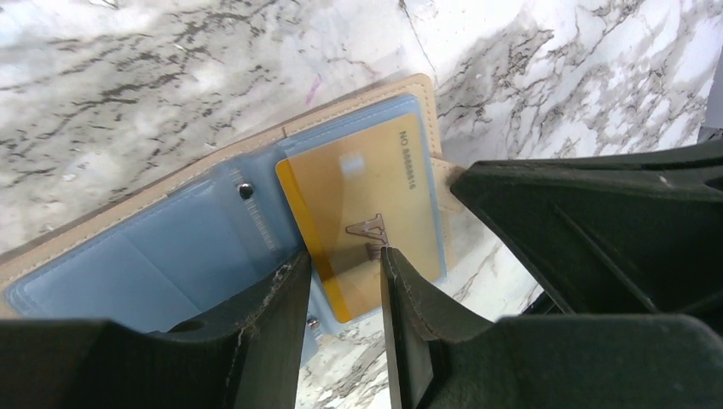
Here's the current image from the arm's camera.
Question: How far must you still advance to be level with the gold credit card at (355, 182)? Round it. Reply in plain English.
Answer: Moving straight along its axis, the tool tip reaches the level of the gold credit card at (355, 182) after 2 centimeters.

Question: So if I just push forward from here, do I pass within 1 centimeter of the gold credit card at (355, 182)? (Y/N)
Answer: N

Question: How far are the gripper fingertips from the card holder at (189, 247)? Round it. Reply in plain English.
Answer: Distance from the fingertips to the card holder at (189, 247): 6 centimeters.

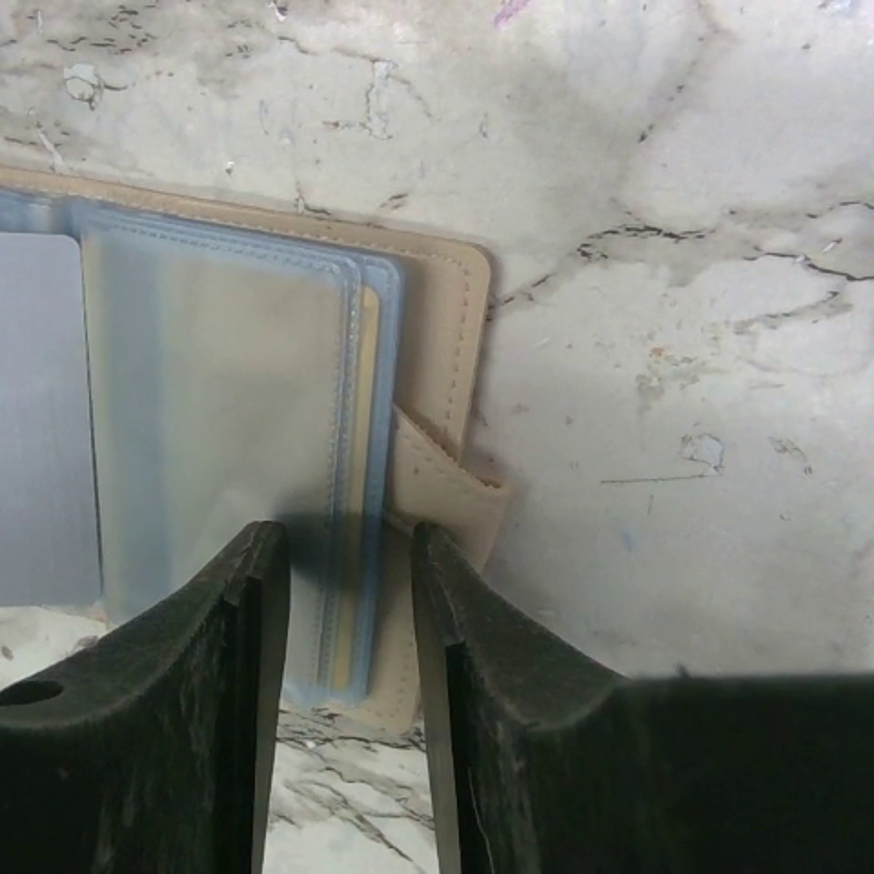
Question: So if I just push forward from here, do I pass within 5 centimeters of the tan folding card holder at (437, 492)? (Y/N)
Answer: Y

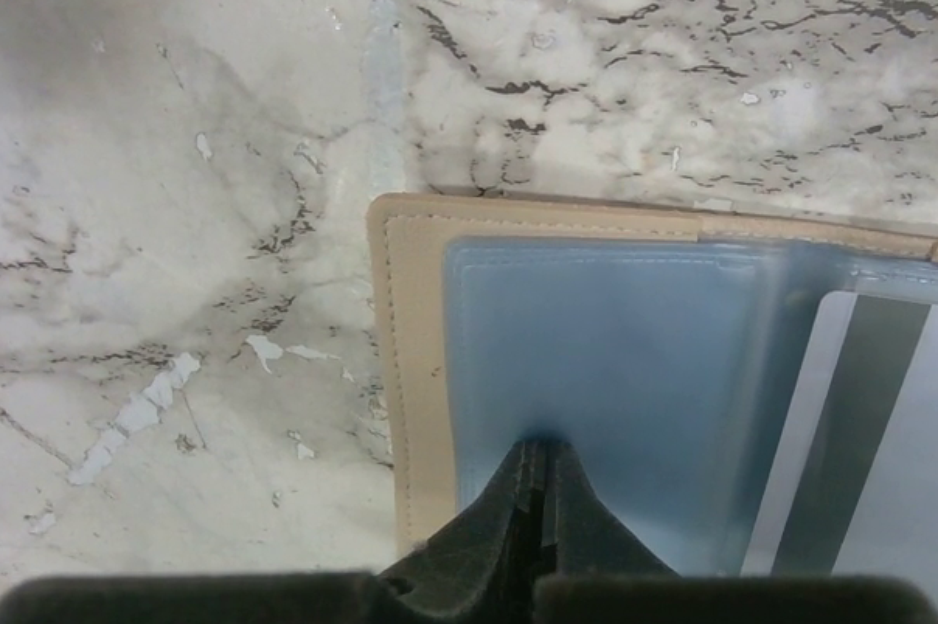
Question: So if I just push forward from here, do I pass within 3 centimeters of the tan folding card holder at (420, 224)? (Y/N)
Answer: N

